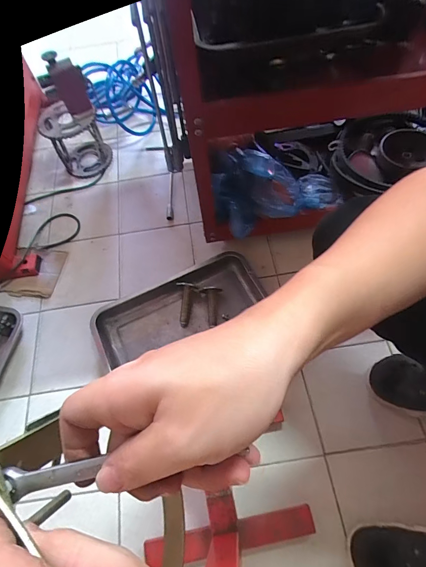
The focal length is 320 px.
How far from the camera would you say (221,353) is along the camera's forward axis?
0.469 feet

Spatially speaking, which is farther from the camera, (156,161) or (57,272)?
(156,161)

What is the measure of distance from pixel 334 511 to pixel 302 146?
2.588 feet

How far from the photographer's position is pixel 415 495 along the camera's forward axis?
0.582 meters

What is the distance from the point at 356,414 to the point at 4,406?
28.51 inches

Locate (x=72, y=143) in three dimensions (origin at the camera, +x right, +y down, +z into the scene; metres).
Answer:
(-0.426, -0.424, 0.977)

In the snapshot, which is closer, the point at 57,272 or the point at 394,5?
the point at 394,5

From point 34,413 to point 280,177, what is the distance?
0.726 m

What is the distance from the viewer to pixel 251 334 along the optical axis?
0.149 m

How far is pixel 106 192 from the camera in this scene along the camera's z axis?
90.6cm

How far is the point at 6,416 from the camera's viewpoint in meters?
0.673

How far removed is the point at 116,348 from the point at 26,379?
201mm

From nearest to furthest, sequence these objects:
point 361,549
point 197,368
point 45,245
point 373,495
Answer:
point 197,368
point 361,549
point 373,495
point 45,245

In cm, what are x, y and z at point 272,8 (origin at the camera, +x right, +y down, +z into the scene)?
(8.2, -37.9, 44.4)

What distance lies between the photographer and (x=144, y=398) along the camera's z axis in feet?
0.452

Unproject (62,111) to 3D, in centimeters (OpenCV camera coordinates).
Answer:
(-37.3, -42.7, 79.8)

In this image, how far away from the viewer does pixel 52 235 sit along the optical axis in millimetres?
854

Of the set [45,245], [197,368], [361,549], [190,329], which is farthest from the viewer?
[45,245]

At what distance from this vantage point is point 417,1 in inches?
20.26

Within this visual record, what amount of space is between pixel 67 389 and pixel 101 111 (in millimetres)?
725

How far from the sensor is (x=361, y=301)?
0.187 m

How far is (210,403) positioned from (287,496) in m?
0.590

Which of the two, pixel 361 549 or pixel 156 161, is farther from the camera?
pixel 156 161
